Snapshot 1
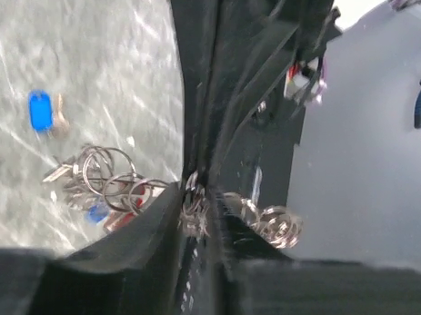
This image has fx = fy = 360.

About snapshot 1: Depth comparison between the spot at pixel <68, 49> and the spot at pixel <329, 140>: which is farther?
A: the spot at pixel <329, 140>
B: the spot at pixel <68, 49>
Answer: A
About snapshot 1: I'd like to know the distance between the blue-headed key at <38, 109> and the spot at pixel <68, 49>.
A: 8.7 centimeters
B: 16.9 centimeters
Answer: A
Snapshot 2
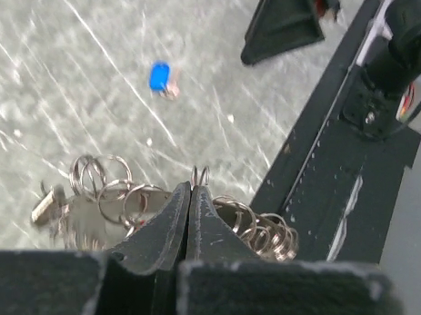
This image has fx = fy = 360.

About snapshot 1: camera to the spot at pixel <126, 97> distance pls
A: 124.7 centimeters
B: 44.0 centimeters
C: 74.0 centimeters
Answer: B
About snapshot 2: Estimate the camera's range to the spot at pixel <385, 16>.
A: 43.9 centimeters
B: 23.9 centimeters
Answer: A
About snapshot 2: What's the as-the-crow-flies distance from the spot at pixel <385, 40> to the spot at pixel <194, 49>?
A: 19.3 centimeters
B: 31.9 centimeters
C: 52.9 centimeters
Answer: B
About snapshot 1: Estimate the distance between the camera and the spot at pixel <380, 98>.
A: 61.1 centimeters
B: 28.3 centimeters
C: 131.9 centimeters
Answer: A
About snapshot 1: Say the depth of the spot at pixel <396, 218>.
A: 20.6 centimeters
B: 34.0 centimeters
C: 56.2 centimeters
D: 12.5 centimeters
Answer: C
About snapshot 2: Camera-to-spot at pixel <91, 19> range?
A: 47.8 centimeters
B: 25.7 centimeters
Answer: A
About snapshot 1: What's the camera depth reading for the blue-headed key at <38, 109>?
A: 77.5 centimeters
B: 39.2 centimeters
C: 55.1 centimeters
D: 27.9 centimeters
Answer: B
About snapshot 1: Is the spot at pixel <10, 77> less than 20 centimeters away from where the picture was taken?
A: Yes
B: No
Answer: B
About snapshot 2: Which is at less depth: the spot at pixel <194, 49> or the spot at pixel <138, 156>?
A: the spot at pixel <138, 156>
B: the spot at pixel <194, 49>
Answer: A
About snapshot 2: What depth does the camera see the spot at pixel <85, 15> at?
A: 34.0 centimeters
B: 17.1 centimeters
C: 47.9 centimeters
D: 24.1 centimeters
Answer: C
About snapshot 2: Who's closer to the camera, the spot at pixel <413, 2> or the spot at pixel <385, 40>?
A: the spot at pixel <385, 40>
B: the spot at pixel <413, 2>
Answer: B
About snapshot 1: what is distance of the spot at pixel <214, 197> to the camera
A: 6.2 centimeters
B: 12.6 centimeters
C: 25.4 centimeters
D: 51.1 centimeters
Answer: B
